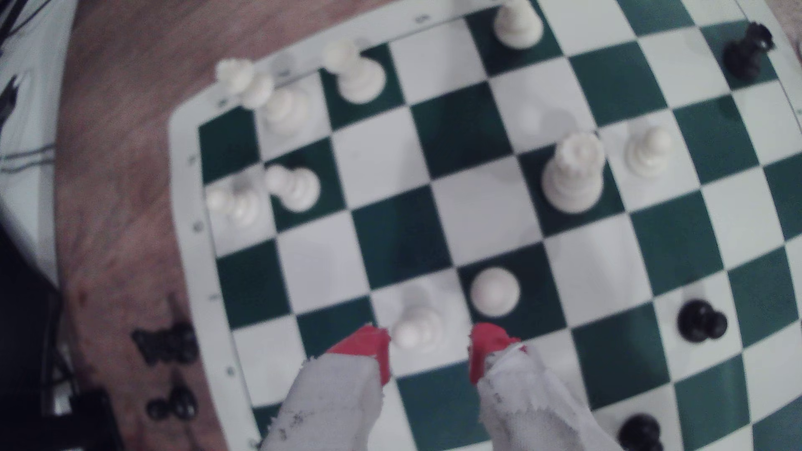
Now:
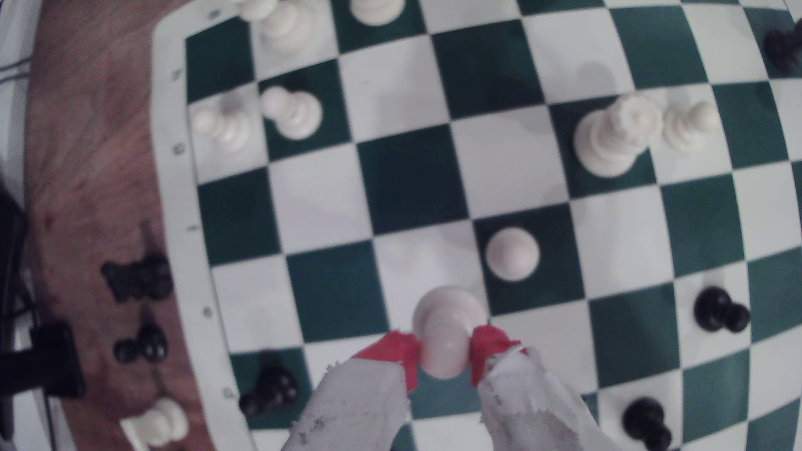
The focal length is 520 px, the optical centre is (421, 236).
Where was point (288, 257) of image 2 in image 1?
[298, 317]
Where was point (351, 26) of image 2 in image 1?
[340, 106]
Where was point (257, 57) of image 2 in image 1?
[262, 141]
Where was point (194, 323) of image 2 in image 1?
[219, 381]
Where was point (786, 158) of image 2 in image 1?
[756, 164]
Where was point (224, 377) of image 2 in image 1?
[248, 429]
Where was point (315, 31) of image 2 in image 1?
[310, 113]
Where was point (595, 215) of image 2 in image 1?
[569, 248]
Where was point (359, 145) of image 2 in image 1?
[353, 212]
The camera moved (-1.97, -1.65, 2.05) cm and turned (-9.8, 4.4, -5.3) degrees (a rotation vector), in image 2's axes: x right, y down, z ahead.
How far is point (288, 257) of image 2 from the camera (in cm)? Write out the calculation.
In image 1: (298, 317)
Lens distortion: small
Without the rotation = (298, 317) rotated by (9.8, -4.4, 5.3) degrees = (253, 215)
Shift in y = 215 − 257 = -42 px
Pixels from centre = 215 − 236 = -21 px
Depth = (focal length × move down − pixels from centre × move ahead) ÷ shift = (520 × (-1.65) − (-21) × 2.05) ÷ (-42) = (-858 − (-43.05)) ÷ (-42) = -814.95 ÷ (-42) = 19.4 cm
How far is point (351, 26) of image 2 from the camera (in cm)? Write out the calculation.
In image 1: (340, 106)
Lens distortion: too large to triangulate
Estimated depth ≈ 19.2 cm
